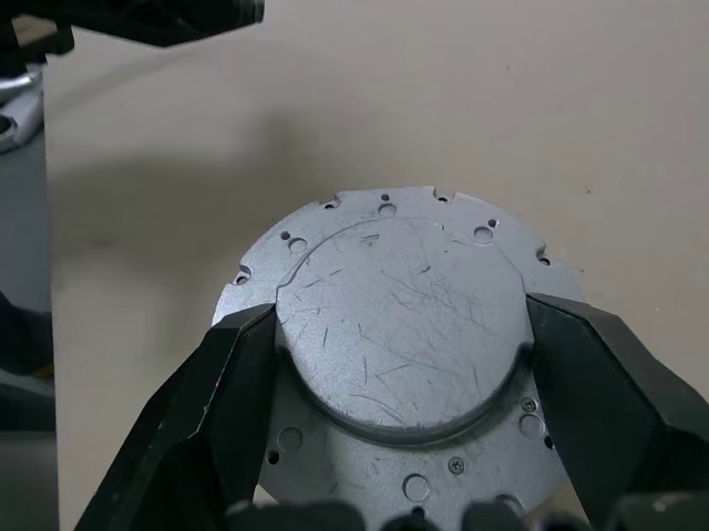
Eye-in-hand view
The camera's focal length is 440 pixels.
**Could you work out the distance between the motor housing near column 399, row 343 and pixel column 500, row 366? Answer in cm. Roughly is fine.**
I'd say 2 cm.

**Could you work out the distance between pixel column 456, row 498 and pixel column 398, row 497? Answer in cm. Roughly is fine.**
I'd say 1 cm.

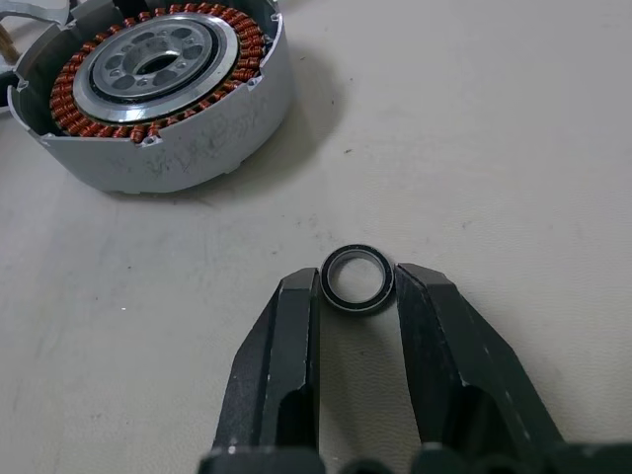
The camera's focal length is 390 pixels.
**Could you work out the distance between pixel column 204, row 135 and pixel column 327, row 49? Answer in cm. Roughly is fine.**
I'd say 8 cm.

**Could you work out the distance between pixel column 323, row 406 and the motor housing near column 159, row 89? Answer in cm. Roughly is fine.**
I'd say 11 cm.

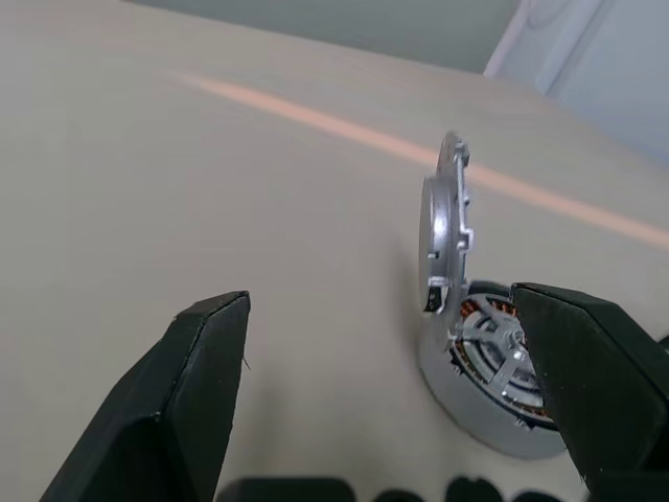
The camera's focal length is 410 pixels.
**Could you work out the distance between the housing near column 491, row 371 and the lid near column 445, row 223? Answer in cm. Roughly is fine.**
I'd say 8 cm.

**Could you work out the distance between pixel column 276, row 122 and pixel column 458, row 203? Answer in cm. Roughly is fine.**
I'd say 26 cm.

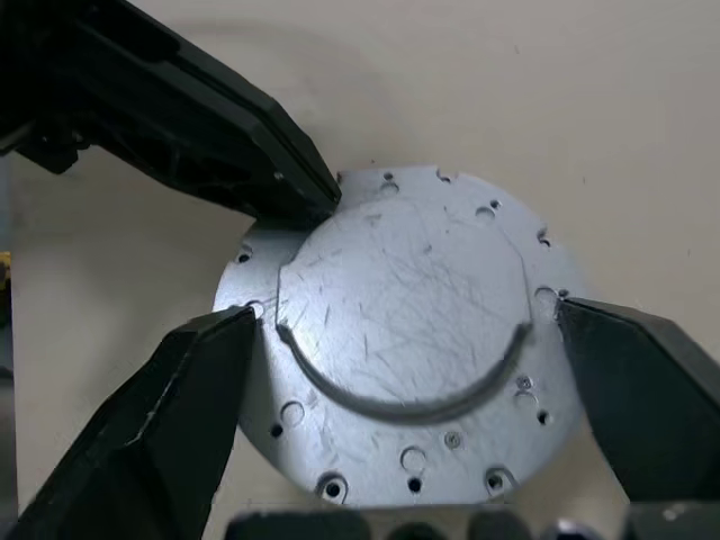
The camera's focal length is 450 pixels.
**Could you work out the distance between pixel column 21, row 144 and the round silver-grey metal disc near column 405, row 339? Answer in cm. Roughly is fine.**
I'd say 10 cm.

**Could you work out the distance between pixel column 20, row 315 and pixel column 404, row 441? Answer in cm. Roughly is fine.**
I'd say 13 cm.

